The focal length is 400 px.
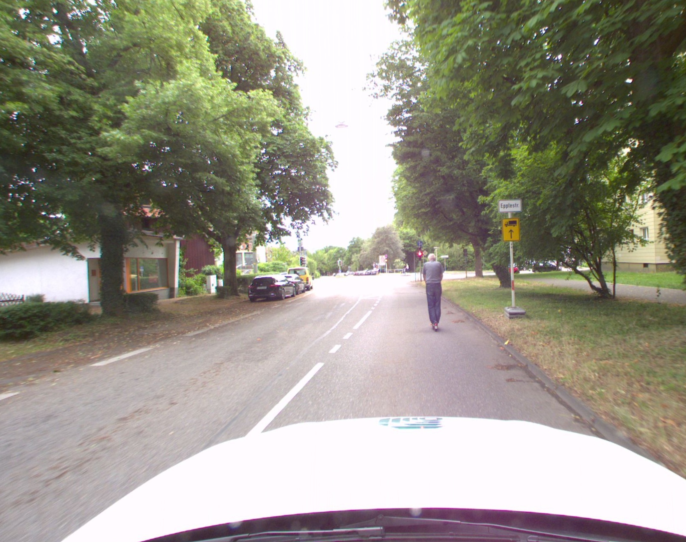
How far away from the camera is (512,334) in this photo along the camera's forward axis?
7.17 metres

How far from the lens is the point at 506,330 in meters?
7.78

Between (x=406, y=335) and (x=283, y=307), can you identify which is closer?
(x=406, y=335)

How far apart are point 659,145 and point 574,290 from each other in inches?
499

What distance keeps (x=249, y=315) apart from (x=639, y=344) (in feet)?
39.6

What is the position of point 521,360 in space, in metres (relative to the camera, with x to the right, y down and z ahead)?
(2.82, 1.40, 5.90)

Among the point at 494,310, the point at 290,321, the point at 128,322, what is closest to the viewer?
the point at 494,310

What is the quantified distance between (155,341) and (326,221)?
54.4ft

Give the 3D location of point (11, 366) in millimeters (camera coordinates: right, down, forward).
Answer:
(-5840, 1699, 8229)

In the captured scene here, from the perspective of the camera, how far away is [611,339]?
19.2ft

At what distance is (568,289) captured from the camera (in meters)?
16.5

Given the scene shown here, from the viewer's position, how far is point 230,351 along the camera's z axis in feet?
26.4

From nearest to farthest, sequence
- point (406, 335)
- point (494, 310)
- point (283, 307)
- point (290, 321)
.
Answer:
point (406, 335), point (494, 310), point (290, 321), point (283, 307)

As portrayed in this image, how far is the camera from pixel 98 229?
14.7 metres

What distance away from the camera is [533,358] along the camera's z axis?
564cm

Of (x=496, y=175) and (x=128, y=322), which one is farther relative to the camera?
(x=128, y=322)

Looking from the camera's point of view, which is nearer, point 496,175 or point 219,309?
point 496,175

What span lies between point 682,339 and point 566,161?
3.06 m

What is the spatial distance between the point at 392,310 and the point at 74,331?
9.16 metres

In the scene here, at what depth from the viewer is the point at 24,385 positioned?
6.56 metres

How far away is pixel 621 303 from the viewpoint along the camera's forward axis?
10720mm

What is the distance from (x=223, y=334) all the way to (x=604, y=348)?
8.65 metres

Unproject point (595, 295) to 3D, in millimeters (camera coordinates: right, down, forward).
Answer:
(8764, 847, 12579)
